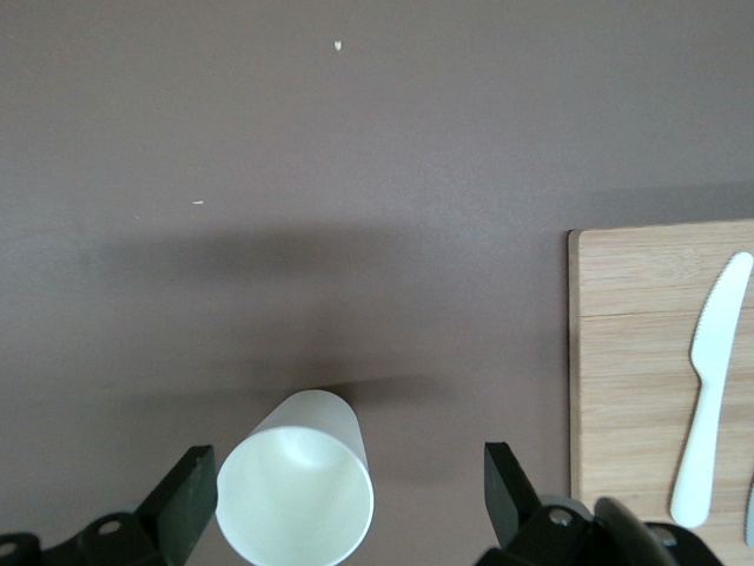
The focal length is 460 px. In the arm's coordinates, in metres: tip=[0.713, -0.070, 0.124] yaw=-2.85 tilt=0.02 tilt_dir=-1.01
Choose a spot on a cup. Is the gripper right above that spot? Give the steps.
Cup: at (295, 484)
Spot straight below the gripper: (362, 360)
Gap right in the image: about -0.041 m
Gap up in the image: about -0.072 m
Image right, in the arm's axes = (cos(yaw), sin(yaw)) = (cos(-2.85), sin(-2.85)) = (-0.958, -0.287)
Image up, in the arm's axes = (-sin(yaw), cos(yaw)) = (0.287, -0.958)
Move = gap right * image right + gap up * image up = -0.041 * (-0.958, -0.287) + (-0.072) * (0.287, -0.958) = (0.019, 0.081) m
New position = tip + move = (0.713, -0.070) + (0.019, 0.081) = (0.732, 0.011) m
Distance to move = sqrt(0.019^2 + 0.081^2) = 0.083 m
Lined up (within 0.02 m)? 0.083 >= 0.02, so no
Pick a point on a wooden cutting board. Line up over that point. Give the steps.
Wooden cutting board: at (640, 282)
Spot straight below the gripper: (362, 360)
Gap right in the image: about 0.167 m
Gap up in the image: about 0.048 m
Image right, in the arm's axes = (cos(yaw), sin(yaw)) = (cos(-2.85), sin(-2.85)) = (-0.958, -0.287)
Image up, in the arm's axes = (-sin(yaw), cos(yaw)) = (0.287, -0.958)
Move = gap right * image right + gap up * image up = 0.167 * (-0.958, -0.287) + 0.048 * (0.287, -0.958) = (-0.146, -0.094) m
New position = tip + move = (0.713, -0.070) + (-0.146, -0.094) = (0.567, -0.164) m
Distance to move = sqrt((-0.146)^2 + (-0.094)^2) = 0.174 m
Lined up already (within 0.02 m)? 0.174 >= 0.02, so no
